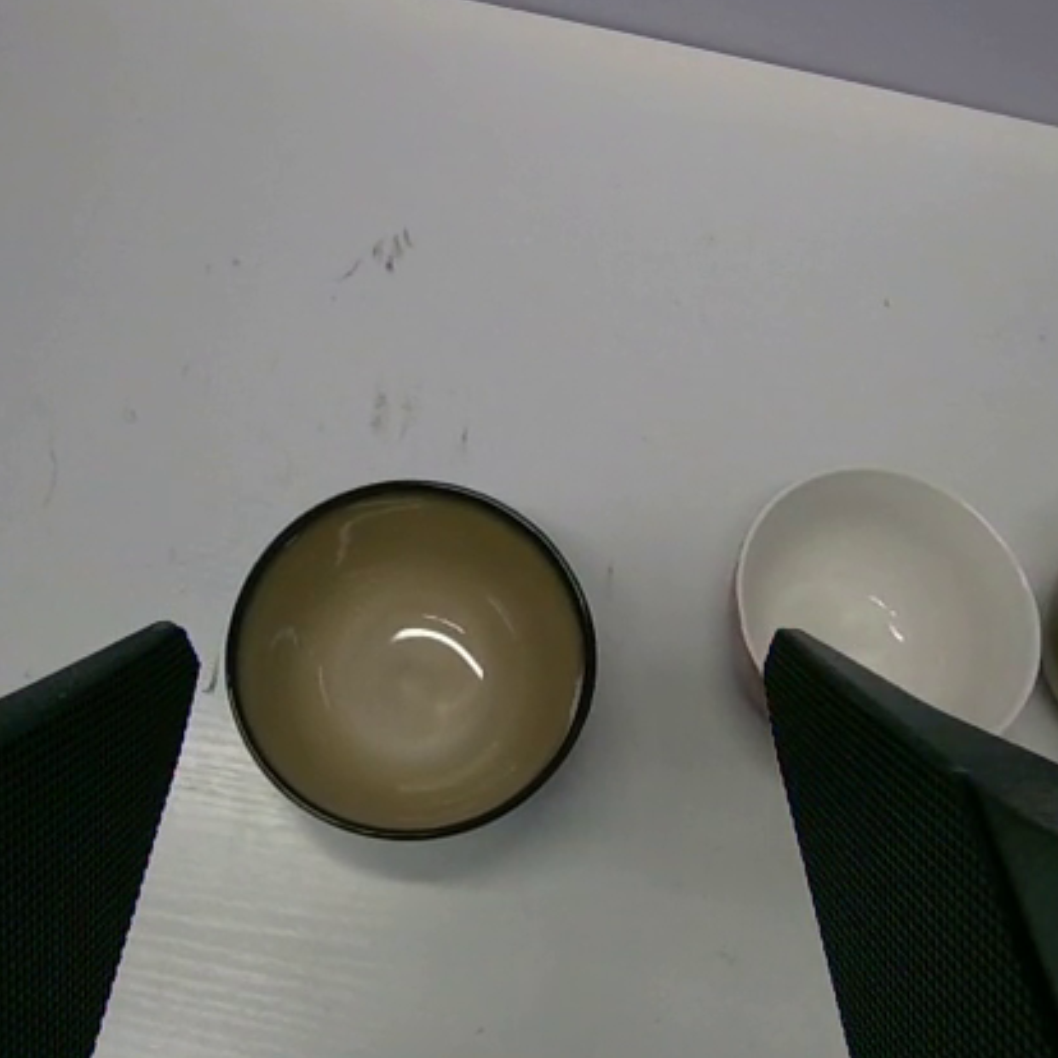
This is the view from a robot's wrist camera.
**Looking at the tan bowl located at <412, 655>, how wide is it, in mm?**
122 mm

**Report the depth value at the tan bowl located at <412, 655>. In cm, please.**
38.5 cm

